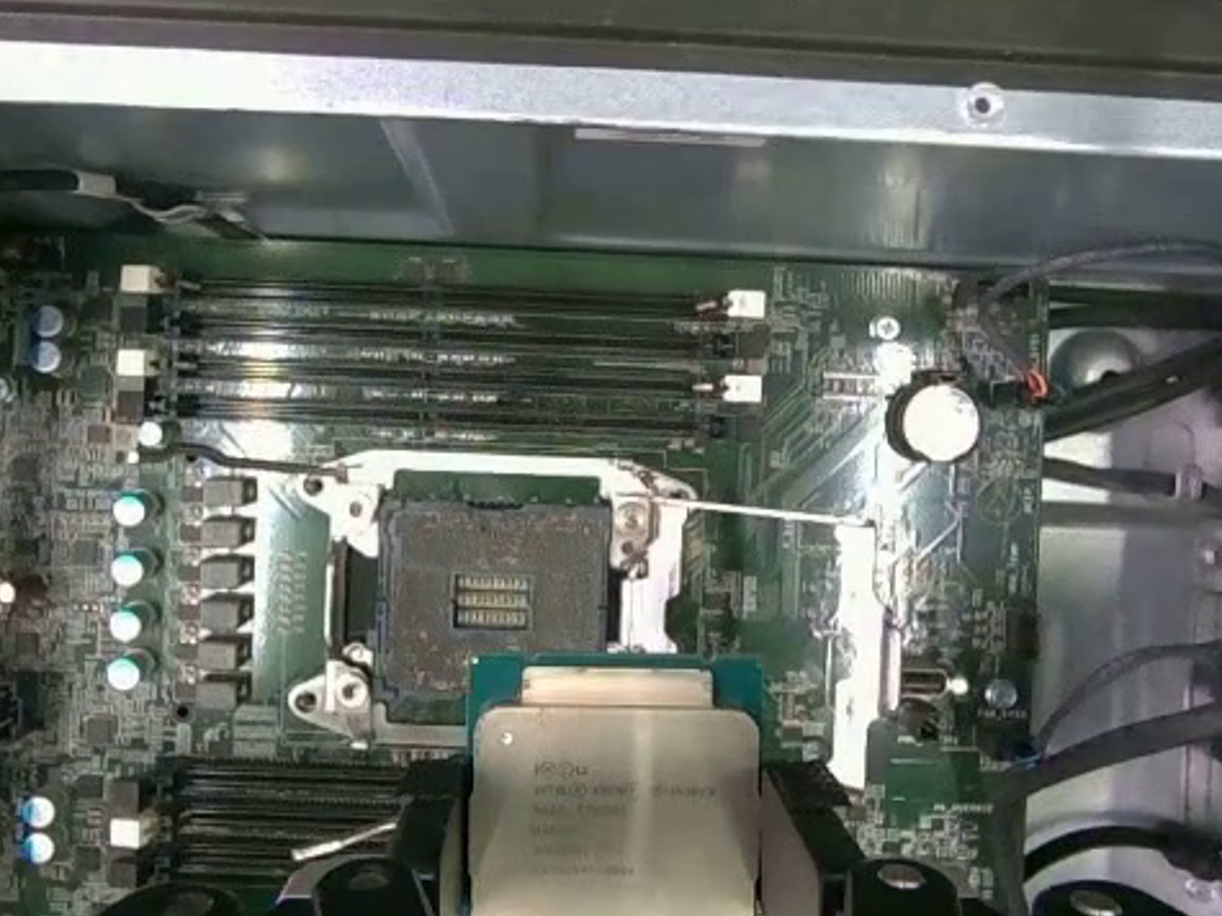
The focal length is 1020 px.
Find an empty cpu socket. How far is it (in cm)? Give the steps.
Location: (492, 587)
Edges: (379, 608), (605, 613)
Apparent size = √((605 - 379)² + (613 - 608)²) = 226 px
True size ≈ 5.8 cm
Distance from the camera = focal length · true size / apparent size = 1020 · 5.8 / 226 = 26.2 cm
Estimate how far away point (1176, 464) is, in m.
0.286
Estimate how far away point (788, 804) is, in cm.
13.3
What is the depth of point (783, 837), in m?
0.131
